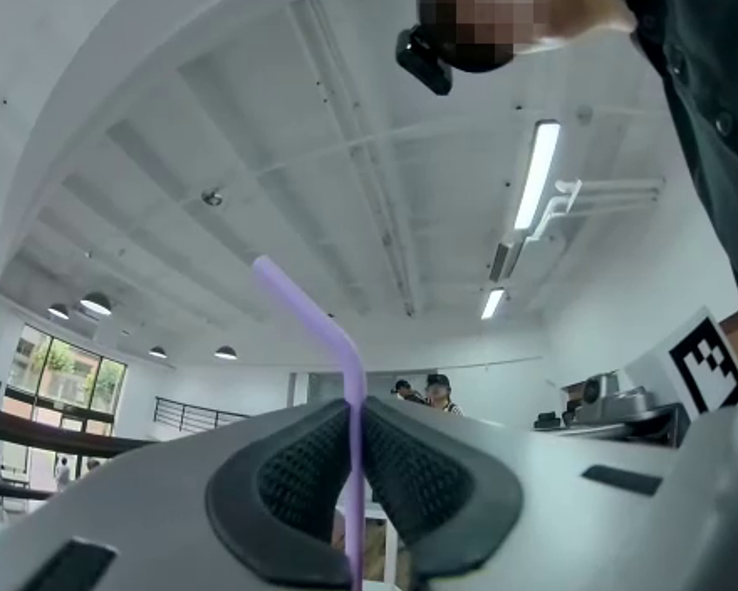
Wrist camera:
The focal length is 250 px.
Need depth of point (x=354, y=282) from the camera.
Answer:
~4972 mm
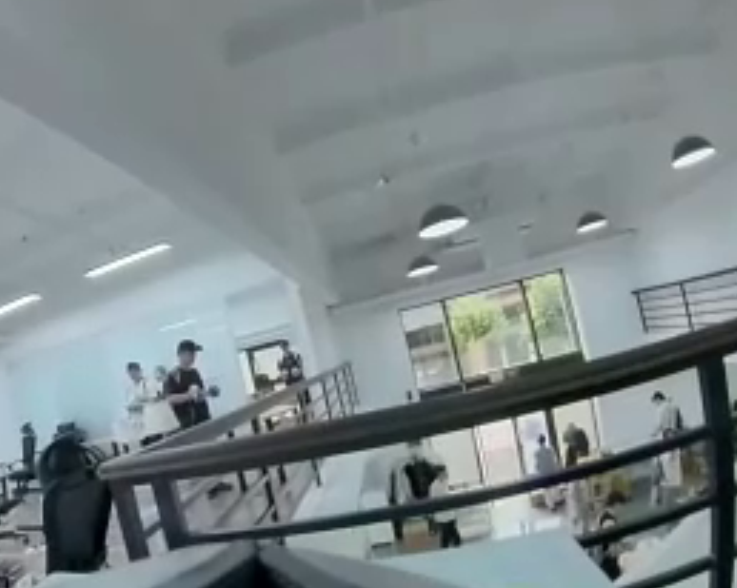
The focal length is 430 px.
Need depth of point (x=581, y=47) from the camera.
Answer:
~4362 mm
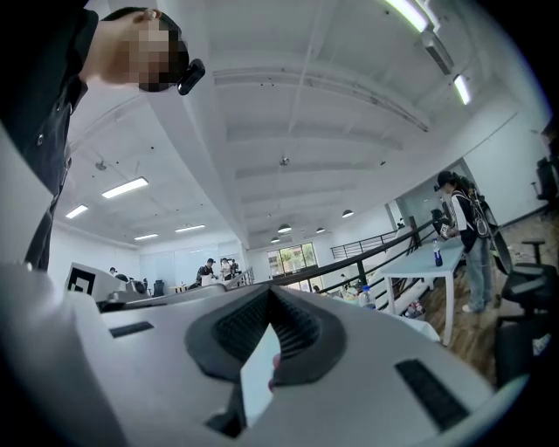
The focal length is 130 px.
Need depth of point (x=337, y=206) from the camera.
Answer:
~7390 mm
